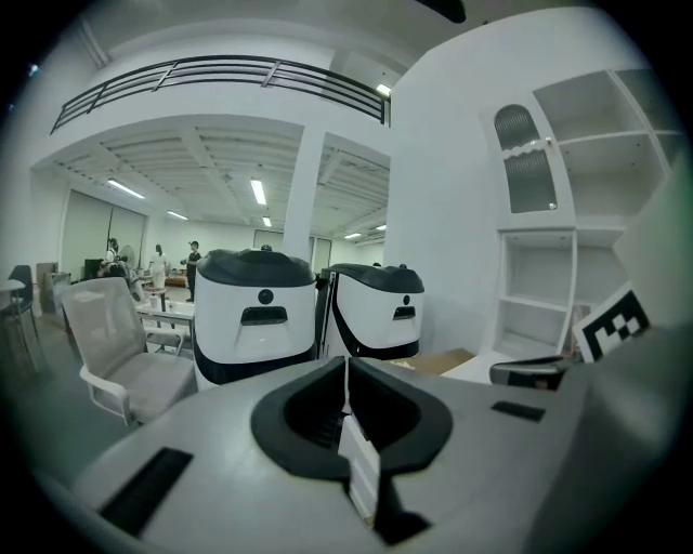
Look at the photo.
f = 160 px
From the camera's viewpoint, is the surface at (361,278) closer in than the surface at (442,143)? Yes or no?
Yes.
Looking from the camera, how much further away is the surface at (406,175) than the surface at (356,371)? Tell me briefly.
Something like 4.4 feet.
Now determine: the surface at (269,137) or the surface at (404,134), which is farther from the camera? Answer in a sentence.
The surface at (269,137) is farther.
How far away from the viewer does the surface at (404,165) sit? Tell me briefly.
4.8 feet or so.
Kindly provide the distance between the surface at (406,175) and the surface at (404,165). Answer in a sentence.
They're about 0.5 feet apart.
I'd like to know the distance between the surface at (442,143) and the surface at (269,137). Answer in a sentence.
That's roughly 7.0 feet.
